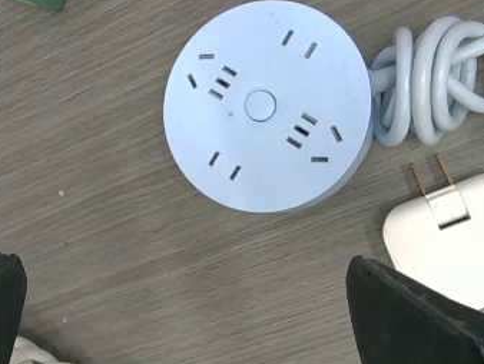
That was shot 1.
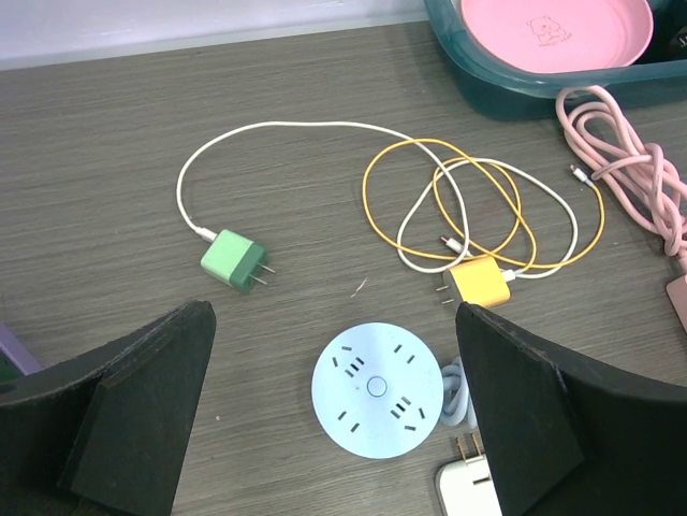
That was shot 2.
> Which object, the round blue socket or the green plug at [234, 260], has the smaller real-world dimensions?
the green plug
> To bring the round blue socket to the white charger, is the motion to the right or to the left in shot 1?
right
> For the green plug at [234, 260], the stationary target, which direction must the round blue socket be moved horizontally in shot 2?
left
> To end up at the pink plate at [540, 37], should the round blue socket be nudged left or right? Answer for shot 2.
right
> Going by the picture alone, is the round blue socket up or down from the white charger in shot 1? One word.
up
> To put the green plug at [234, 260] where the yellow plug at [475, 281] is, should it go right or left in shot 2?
right
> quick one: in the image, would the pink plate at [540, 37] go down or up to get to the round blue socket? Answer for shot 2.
down
